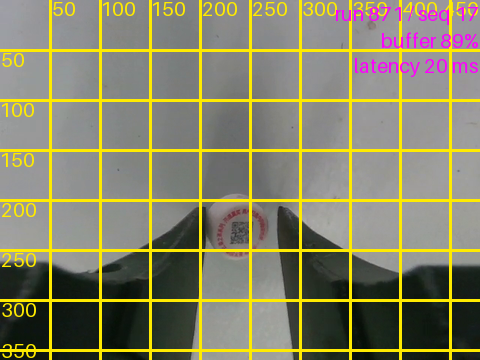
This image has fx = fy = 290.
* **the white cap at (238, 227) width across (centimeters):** 3.0
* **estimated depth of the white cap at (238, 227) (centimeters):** 14.0
